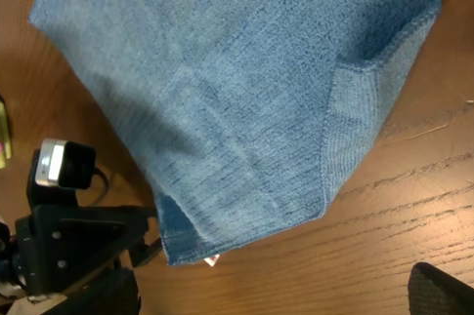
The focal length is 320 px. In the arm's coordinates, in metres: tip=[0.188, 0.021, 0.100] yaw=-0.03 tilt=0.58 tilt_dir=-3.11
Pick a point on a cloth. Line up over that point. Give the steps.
Cloth: at (244, 88)
Where the gripper would land: (379, 161)
Offset right in the image ≈ -0.093 m
Offset up in the image ≈ 0.031 m
Image right, in the arm's axes = (cos(yaw), sin(yaw)) = (cos(-0.03), sin(-0.03)) = (1.000, -0.030)
Image up, in the arm's axes = (-sin(yaw), cos(yaw)) = (0.030, 1.000)
Move = offset right × image right + offset up × image up = -0.093 × (1.000, -0.030) + 0.031 × (0.030, 1.000) = (-0.092, 0.034) m
Goal = tip + move = (0.188, 0.021) + (-0.092, 0.034) = (0.096, 0.055) m
Length of the move = √((-0.092)² + 0.034²) = 0.098 m
Lined up already (within 0.02 m)? 0.098 ≥ 0.02, so no
